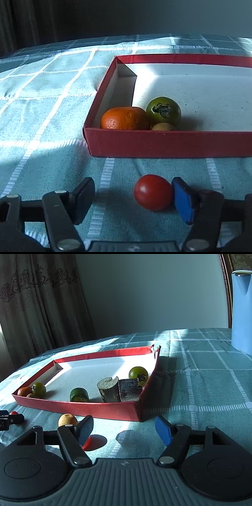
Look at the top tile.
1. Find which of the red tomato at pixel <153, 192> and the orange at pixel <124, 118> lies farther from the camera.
The orange.
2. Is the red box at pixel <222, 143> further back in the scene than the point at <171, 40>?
No.
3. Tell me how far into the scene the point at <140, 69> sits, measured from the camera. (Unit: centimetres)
Approx. 33.5 centimetres.
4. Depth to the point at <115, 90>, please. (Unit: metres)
Approx. 0.305 metres.
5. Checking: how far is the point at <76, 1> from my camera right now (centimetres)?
Approx. 113.5 centimetres.
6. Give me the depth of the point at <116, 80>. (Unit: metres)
Approx. 0.327 metres.
